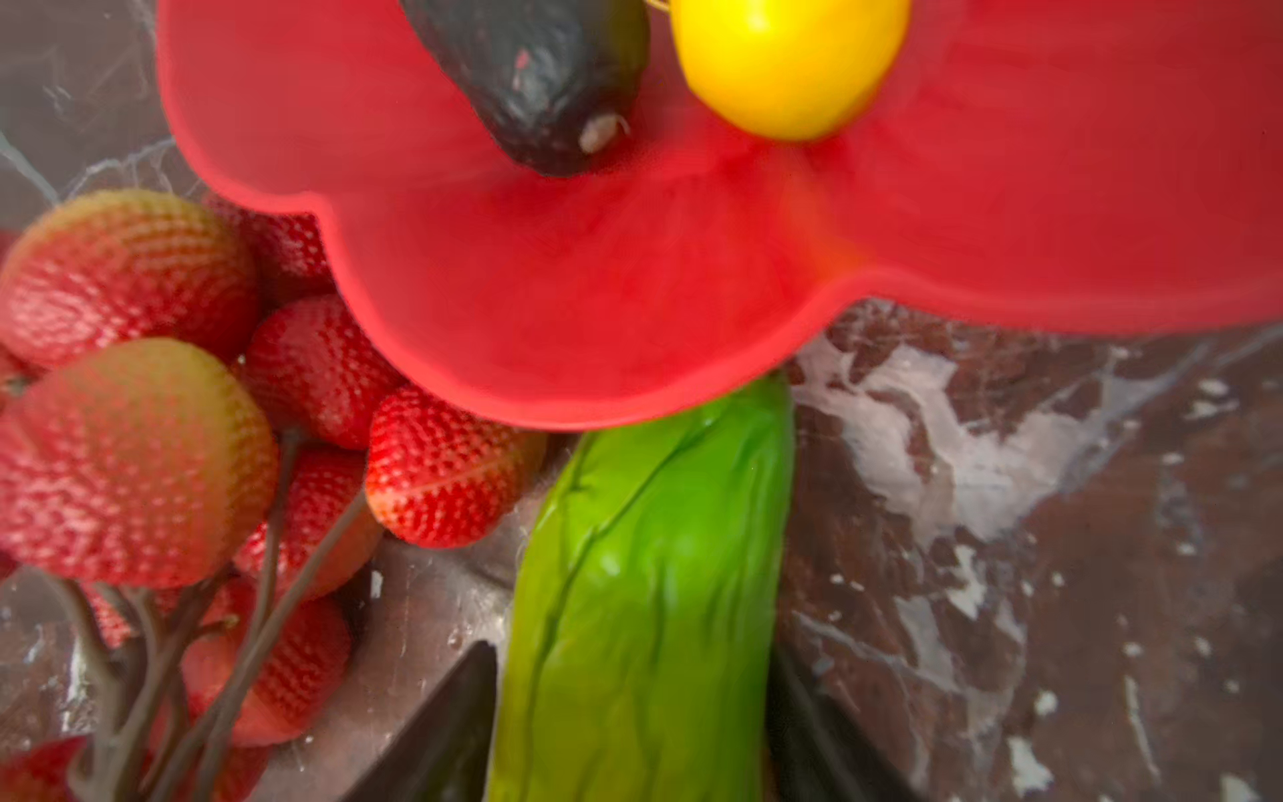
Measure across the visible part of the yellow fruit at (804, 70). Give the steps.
Physical span ≈ 3.6 cm
Opposite edges: (683, 70), (887, 70)
Span in pixels = 887 − 683 = 204 px
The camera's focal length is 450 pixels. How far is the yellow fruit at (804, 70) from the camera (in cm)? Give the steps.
Distance from the camera = focal length × physical span / span in pixels = 450 × 3.6 / 204 = 7.9 cm
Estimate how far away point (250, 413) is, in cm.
8.5
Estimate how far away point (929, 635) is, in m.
0.09
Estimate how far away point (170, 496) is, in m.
0.07
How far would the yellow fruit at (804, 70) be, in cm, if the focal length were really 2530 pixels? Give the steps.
Distance from the camera = focal length × physical span / span in pixels = 2530 × 3.6 / 204 = 44.6 cm
